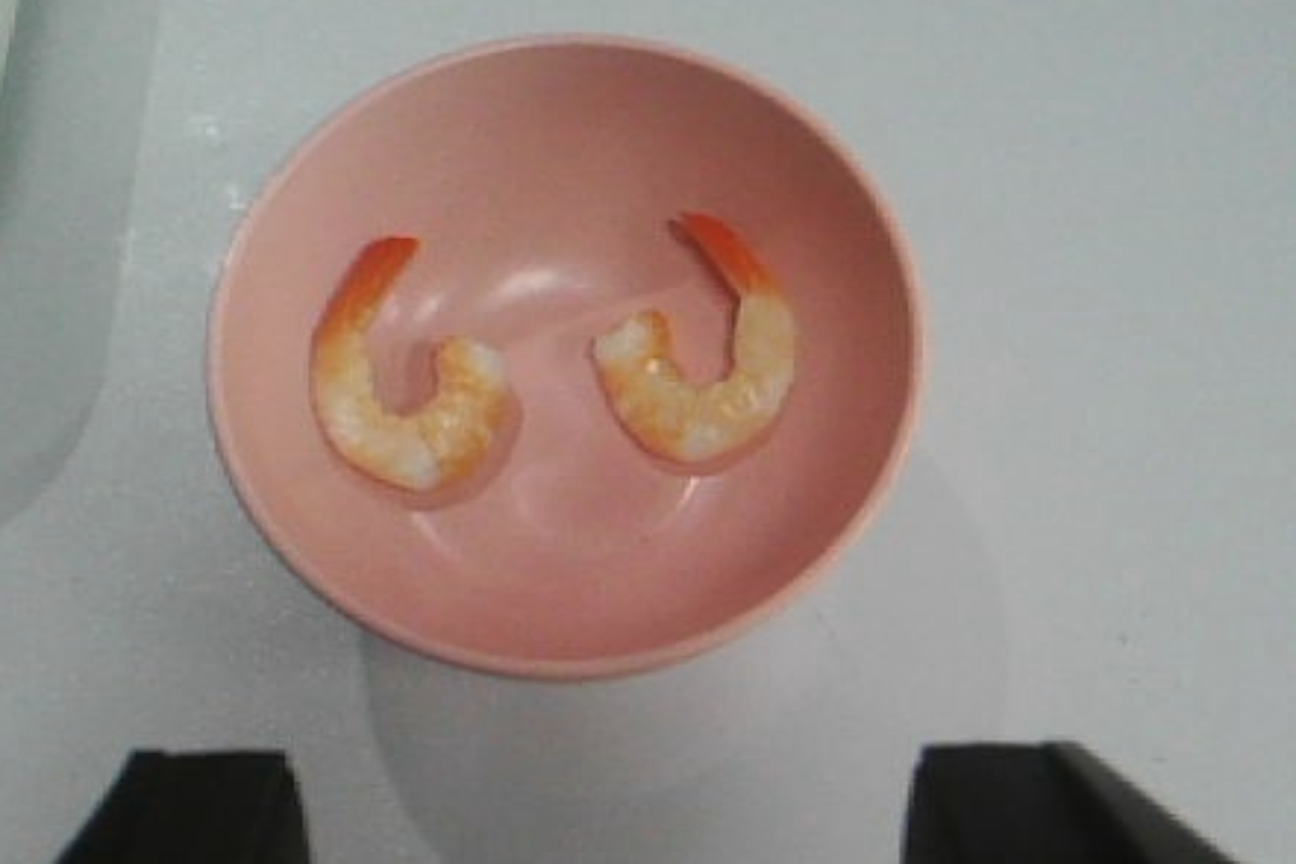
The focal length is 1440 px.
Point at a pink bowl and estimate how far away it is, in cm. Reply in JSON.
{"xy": [539, 160], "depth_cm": 31.6}
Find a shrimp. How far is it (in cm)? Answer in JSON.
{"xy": [427, 448], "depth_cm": 31.1}
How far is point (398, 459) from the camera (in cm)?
30.9
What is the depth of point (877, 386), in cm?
28.2
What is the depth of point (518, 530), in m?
0.314
